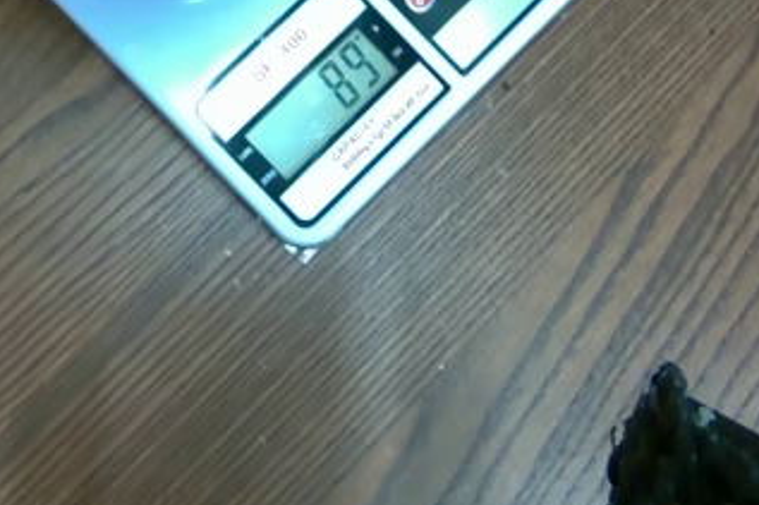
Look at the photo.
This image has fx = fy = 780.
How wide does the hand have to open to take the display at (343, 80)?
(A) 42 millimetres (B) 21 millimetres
B
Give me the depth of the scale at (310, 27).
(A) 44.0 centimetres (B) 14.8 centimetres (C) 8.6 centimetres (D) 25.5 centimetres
D
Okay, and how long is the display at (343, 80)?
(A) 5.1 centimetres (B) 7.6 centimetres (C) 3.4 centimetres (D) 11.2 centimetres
A
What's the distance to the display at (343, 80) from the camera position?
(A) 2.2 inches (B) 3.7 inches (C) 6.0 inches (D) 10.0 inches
D
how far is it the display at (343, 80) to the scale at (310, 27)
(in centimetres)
2.0 centimetres.
